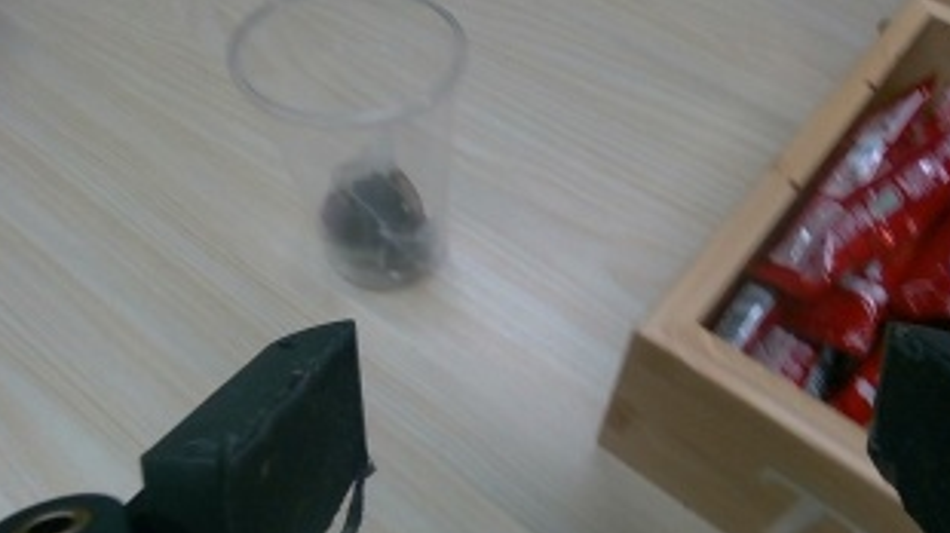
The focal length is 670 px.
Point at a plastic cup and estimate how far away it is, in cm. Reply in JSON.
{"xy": [347, 53], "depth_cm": 23.6}
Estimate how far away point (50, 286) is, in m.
0.253
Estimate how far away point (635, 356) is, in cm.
18.5
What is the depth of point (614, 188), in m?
0.310
